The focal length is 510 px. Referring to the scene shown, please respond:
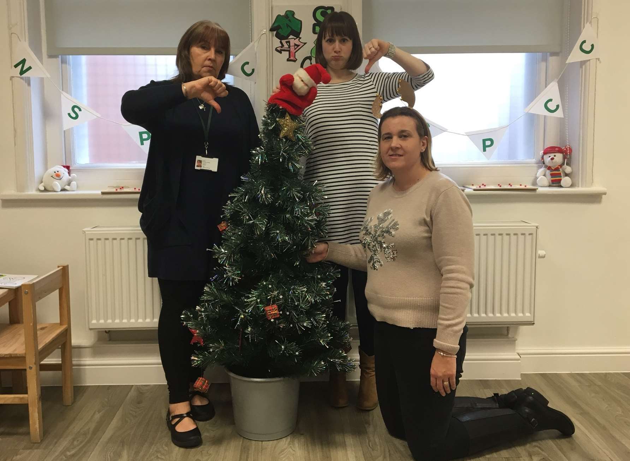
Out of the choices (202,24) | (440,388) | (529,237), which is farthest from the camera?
(529,237)

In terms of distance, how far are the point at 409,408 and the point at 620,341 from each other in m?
1.44

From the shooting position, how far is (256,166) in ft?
5.65

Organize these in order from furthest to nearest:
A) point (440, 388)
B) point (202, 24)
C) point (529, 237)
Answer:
point (529, 237) → point (202, 24) → point (440, 388)

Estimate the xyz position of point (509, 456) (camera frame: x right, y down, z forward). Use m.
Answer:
(0.65, 0.76, 1.72)

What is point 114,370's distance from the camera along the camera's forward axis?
2.32 m

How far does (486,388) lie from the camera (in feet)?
7.43

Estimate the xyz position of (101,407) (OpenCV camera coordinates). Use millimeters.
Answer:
(-872, 724, 2096)

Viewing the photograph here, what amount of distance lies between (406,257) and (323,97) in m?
0.73

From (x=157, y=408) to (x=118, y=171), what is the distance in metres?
1.10

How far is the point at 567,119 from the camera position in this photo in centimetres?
243

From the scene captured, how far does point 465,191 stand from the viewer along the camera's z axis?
2332 millimetres

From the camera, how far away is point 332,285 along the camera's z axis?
190 cm

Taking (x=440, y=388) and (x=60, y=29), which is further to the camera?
(x=60, y=29)

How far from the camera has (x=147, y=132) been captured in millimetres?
2297

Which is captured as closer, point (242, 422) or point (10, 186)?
point (242, 422)

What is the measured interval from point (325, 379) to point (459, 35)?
171 centimetres

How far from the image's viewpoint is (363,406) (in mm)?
2055

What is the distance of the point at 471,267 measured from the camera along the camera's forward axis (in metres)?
1.46

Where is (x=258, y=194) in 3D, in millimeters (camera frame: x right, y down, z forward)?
(-184, -117, 1680)

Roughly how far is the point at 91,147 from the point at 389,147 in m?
1.59

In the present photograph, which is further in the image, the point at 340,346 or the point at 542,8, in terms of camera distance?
the point at 542,8

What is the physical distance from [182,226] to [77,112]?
866mm
